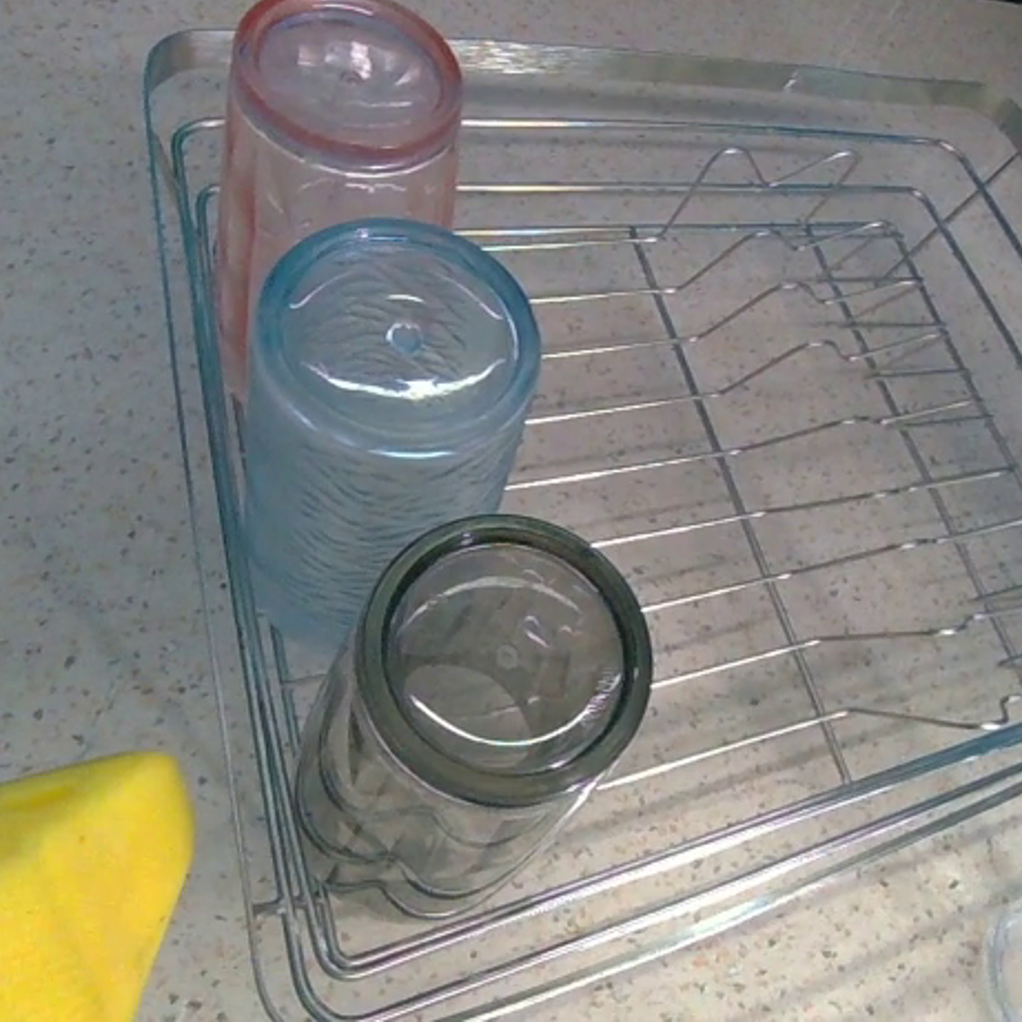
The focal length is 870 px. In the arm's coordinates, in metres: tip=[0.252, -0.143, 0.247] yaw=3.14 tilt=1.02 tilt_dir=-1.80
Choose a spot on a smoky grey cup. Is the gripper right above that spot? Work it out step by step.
Smoky grey cup: pixel (491, 672)
Going straight down, the gripper lands at: (380, 915)
Error right in the picture ≈ 0.000 m
Error up in the picture ≈ 0.036 m
Picture right, in the arm's axes = (cos(yaw), sin(yaw)) = (cos(3.14), sin(3.14)) = (-1.000, 0.002)
Picture up, in the arm's axes = (-sin(yaw), cos(yaw)) = (-0.002, -1.000)
Move = error right × picture right + error up × picture up = 0.000 × (-1.000, 0.002) + 0.036 × (-0.002, -1.000) = (0.000, -0.036) m
New position = tip + move = (0.252, -0.143) + (0.000, -0.036) = (0.252, -0.179) m
Distance to move = √(0.000² + (-0.036)²) = 0.036 m
Lined up (within 0.02 m)? 0.036 ≥ 0.02, so no
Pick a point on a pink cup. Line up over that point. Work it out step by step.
Pink cup: pixel (344, 98)
Going straight down, the gripper lands at: (380, 915)
Error right in the picture ≈ -0.051 m
Error up in the picture ≈ 0.181 m
Picture right, in the arm's axes = (cos(yaw), sin(yaw)) = (cos(3.14), sin(3.14)) = (-1.000, 0.002)
Picture up, in the arm's axes = (-sin(yaw), cos(yaw)) = (-0.002, -1.000)
Move = error right × picture right + error up × picture up = -0.051 × (-1.000, 0.002) + 0.181 × (-0.002, -1.000) = (0.051, -0.181) m
New position = tip + move = (0.252, -0.143) + (0.051, -0.181) = (0.303, -0.324) m
Distance to move = √(0.051² + (-0.181)²) = 0.188 m
Already lined up (within 0.02 m)? 0.188 ≥ 0.02, so no
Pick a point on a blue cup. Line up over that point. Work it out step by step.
Blue cup: pixel (389, 373)
Going straight down, the gripper lands at: (380, 915)
Error right in the picture ≈ -0.029 m
Error up in the picture ≈ 0.101 m
Picture right, in the arm's axes = (cos(yaw), sin(yaw)) = (cos(3.14), sin(3.14)) = (-1.000, 0.002)
Picture up, in the arm's axes = (-sin(yaw), cos(yaw)) = (-0.002, -1.000)
Move = error right × picture right + error up × picture up = -0.029 × (-1.000, 0.002) + 0.101 × (-0.002, -1.000) = (0.029, -0.101) m
New position = tip + move = (0.252, -0.143) + (0.029, -0.101) = (0.281, -0.244) m
Distance to move = √(0.029² + (-0.101)²) = 0.105 m
Already lined up (within 0.02 m)? 0.105 ≥ 0.02, so no
